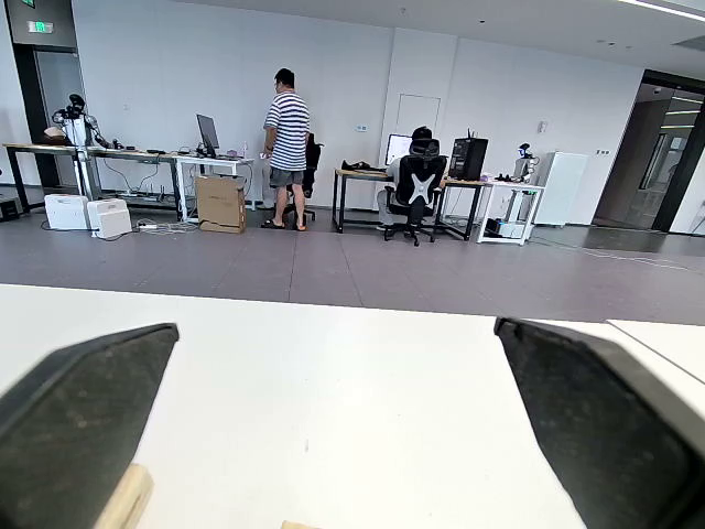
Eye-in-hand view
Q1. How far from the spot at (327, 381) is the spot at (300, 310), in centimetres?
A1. roughly 11.9 centimetres

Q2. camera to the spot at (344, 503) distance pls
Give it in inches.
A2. roughly 7.0 inches

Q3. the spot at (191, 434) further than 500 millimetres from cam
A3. no

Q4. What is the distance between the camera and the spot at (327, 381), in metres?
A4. roughly 0.263 metres

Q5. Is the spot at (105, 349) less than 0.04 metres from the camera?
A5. no

